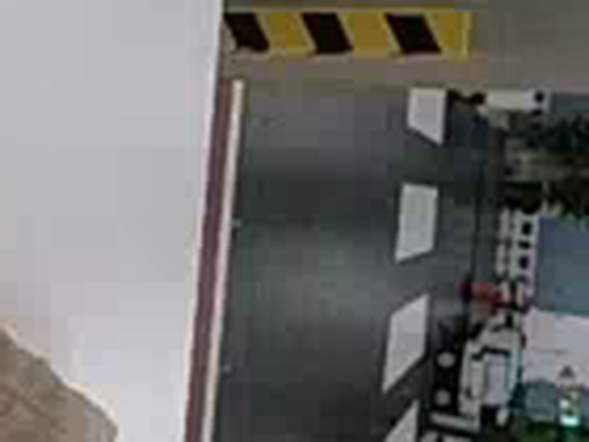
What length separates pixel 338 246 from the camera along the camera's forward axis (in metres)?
4.935

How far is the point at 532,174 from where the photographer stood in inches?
564.25

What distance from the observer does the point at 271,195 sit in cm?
370.4

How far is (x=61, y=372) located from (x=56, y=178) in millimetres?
97

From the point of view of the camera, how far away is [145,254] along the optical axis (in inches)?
20.42

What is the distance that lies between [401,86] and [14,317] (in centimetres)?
243.6

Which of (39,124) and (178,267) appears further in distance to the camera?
(178,267)

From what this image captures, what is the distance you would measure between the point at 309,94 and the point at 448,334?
6.296 metres

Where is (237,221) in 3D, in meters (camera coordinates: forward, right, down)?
(3.319, -0.212, -0.001)

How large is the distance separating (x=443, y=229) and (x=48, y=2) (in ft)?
28.675

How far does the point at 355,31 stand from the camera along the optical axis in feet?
6.919

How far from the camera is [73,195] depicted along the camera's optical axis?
43.4cm

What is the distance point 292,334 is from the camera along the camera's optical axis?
4188mm

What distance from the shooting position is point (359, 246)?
17.993 ft

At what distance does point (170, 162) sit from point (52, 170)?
0.412 feet

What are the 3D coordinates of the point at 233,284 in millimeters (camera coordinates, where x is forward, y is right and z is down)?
(3353, -230, 227)

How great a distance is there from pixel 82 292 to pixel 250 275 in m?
3.078

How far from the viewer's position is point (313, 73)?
2648 mm

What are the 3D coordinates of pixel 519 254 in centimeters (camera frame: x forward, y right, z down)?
(1419.7, 307.6, 45.8)
